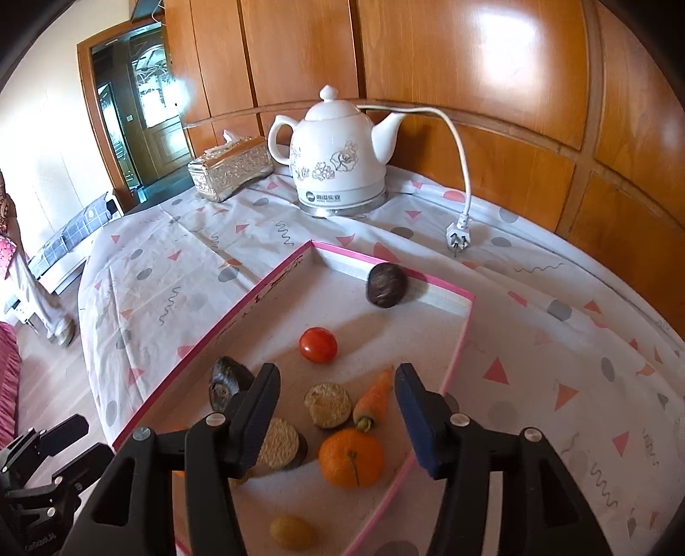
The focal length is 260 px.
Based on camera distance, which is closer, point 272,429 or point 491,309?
point 272,429

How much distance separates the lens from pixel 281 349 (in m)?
0.225

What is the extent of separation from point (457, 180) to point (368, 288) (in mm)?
269

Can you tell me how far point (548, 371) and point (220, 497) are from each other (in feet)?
0.868

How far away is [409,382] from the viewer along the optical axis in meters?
0.098

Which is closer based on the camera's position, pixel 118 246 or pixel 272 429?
pixel 272 429

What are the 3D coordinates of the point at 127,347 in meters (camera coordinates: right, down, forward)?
(-0.253, 0.060, 0.241)

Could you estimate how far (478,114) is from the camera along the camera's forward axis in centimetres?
26.5

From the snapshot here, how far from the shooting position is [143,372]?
21.7 cm

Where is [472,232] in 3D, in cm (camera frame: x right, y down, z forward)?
(19.0, -9.3, 32.6)

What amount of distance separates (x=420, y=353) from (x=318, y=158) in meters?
0.278

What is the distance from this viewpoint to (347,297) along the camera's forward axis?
0.259 metres

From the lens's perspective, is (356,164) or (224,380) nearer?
(224,380)

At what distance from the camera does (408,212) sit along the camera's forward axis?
0.367 meters

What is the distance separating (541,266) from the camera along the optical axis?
26.4 centimetres

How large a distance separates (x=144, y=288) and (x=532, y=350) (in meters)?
0.494

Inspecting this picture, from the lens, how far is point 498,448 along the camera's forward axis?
6.2 centimetres

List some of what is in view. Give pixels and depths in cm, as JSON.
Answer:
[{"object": "carrot", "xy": [375, 398], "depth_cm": 16.4}, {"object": "smaller orange", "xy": [351, 458], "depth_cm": 12.9}, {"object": "dark fruit", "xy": [386, 285], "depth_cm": 22.8}, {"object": "white kettle", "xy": [338, 158], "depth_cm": 31.6}]
